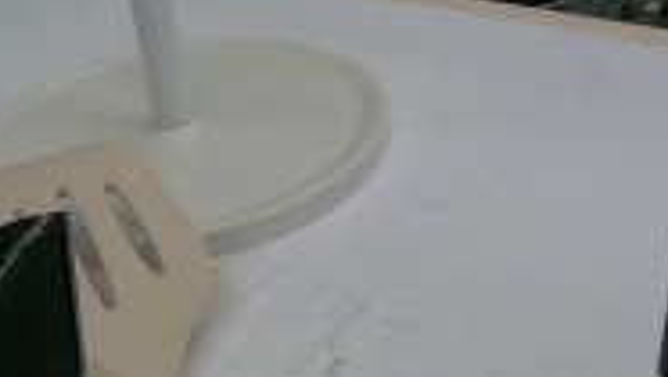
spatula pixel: (149,335)
